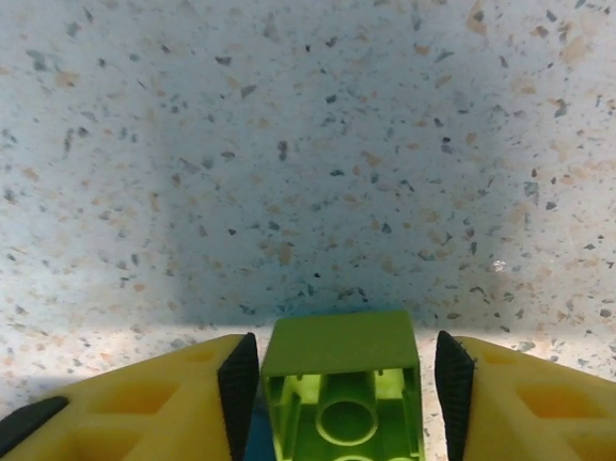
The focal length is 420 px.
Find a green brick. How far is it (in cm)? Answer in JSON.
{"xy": [337, 359], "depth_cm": 8.4}
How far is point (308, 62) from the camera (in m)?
0.085
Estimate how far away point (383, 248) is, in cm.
9.7
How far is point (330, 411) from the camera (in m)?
0.090
